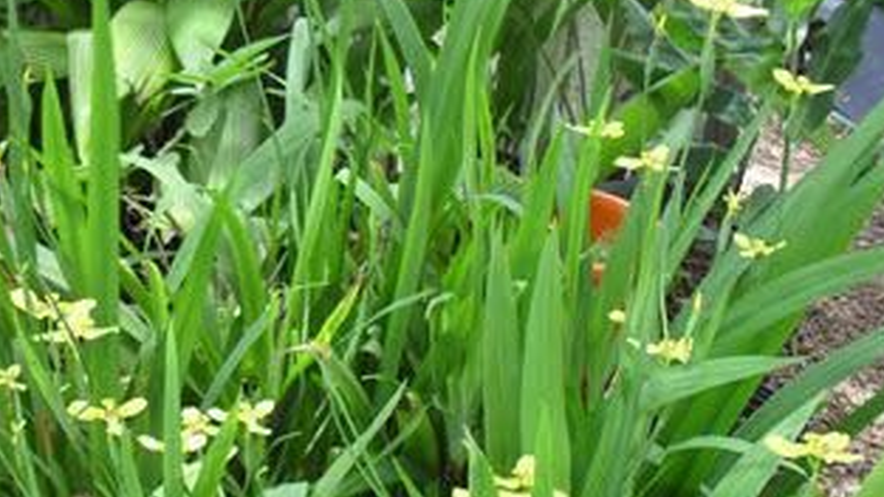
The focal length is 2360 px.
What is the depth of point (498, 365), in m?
1.536
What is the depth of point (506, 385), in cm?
154.5
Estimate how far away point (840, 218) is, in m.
1.681
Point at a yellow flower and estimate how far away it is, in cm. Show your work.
Position in the image: (512, 484)
Opposite edges: (450, 492), (563, 492)
Apparent size = 563 - 450 = 113 px
True size ≈ 6.7 cm
Distance = focal length * true size / apparent size = 2360 * 6.7 / 113 = 139.9 cm
